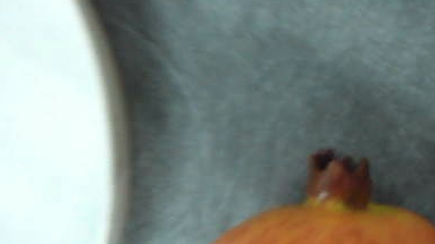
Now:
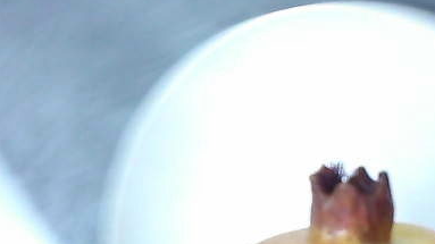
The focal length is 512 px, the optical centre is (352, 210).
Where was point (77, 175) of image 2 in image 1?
out of view
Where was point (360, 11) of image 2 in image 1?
out of view
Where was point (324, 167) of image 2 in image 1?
moved
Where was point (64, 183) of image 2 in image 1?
out of view
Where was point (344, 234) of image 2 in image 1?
moved
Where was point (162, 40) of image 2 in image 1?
out of view
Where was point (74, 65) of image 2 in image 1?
out of view
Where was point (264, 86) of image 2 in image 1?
out of view
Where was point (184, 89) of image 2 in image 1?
out of view
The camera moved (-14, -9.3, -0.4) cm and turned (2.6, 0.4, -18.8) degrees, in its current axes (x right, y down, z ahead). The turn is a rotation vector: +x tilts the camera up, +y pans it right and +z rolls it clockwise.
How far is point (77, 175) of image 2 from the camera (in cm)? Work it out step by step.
Same point in image 1: out of view, so can't triangulate
Depth: about 26.1 cm
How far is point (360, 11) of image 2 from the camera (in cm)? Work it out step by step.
Same point in image 1: out of view, so can't triangulate
Depth: about 18.2 cm
